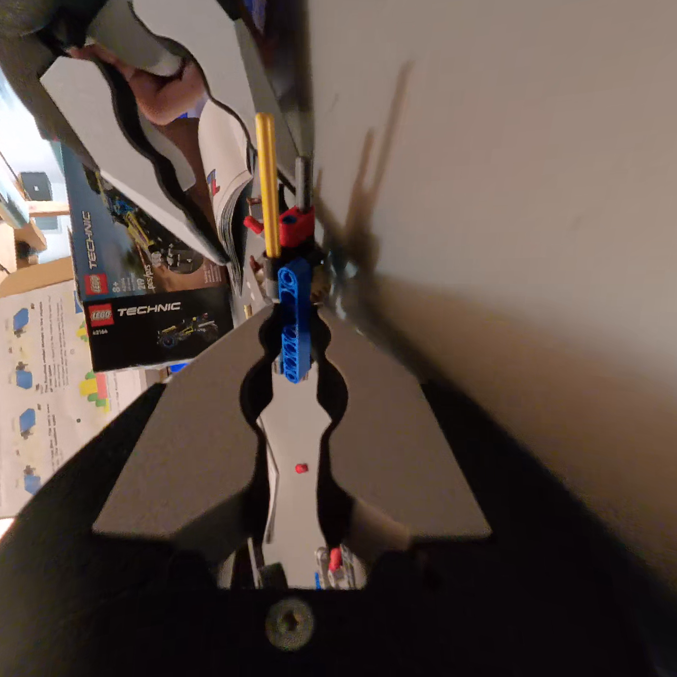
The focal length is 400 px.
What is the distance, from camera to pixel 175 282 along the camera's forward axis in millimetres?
383

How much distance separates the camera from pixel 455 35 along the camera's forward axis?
0.282ft

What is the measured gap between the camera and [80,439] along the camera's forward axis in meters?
0.445

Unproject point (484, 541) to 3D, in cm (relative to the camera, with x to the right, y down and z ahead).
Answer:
(2.3, 3.3, 6.6)

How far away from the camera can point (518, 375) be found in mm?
82

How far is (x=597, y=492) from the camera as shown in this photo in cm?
7.0

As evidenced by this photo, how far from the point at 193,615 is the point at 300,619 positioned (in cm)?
1.4

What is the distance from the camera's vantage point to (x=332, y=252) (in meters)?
0.156

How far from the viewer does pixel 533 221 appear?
0.075 meters

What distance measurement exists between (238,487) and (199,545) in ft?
0.036

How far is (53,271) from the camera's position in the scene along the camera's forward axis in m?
0.480

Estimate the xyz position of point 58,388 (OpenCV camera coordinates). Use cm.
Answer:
(-35.1, 6.3, 45.7)

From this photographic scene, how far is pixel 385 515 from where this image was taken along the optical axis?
67mm

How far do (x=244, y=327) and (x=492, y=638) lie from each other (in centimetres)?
9.0

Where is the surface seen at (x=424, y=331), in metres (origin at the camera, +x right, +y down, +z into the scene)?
(0.022, -0.001, 0.109)

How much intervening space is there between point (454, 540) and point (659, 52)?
7.2 cm

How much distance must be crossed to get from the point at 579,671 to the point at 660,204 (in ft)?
0.197
